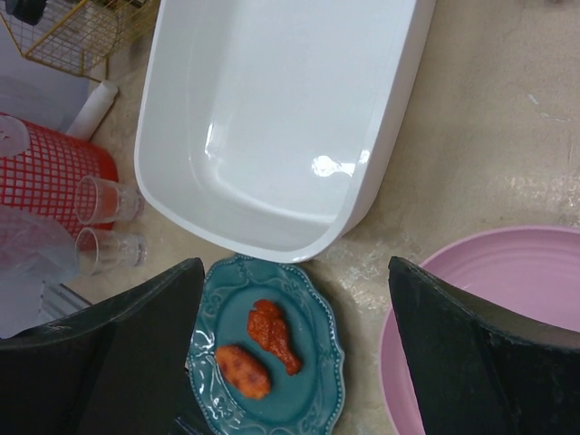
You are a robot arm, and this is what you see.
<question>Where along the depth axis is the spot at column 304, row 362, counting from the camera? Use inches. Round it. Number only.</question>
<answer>13</answer>
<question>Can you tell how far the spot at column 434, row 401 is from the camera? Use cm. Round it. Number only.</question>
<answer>10</answer>
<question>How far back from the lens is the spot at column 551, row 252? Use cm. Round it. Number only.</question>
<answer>22</answer>
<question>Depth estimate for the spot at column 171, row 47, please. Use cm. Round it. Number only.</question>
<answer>38</answer>
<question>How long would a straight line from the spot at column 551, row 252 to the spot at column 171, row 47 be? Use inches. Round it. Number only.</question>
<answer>15</answer>
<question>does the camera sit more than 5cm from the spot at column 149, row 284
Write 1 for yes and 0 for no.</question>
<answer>1</answer>
